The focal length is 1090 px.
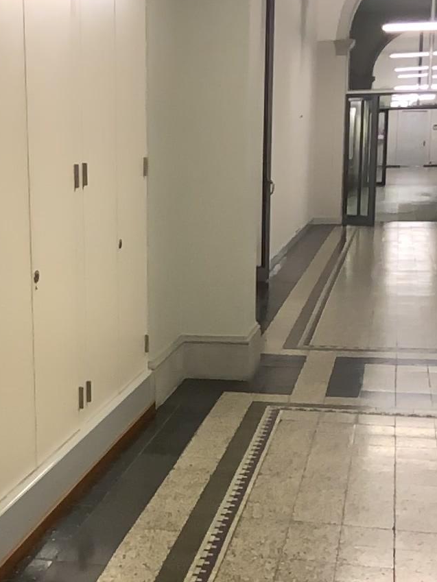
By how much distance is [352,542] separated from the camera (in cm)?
414

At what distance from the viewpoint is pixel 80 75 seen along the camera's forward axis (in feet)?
15.4

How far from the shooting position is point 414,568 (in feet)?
12.8

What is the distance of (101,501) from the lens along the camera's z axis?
4.60m
